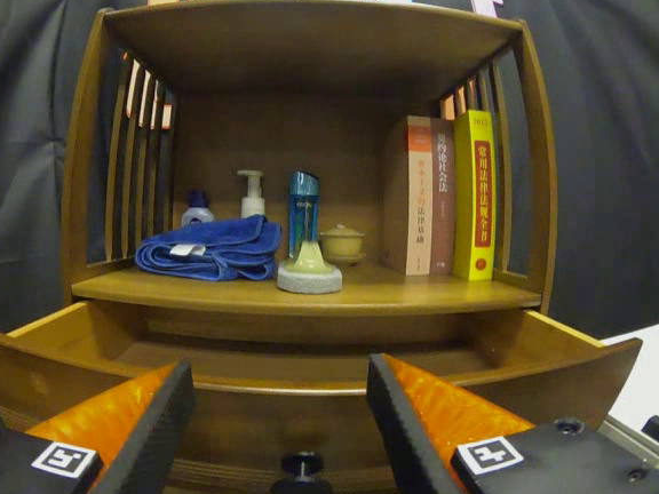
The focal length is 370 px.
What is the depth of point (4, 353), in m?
0.23
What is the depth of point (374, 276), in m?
0.55
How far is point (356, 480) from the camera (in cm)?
20.8
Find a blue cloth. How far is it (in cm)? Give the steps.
Pixel: (243, 239)
Endpoints: (137, 250), (278, 247)
Size in pixels = √((278 - 137)² + (250 - 247)²) = 141 px
Real size ≈ 20.1 cm
Distance = focal length · real size / size in pixels = 370 · 20.1 / 141 = 52.7 cm
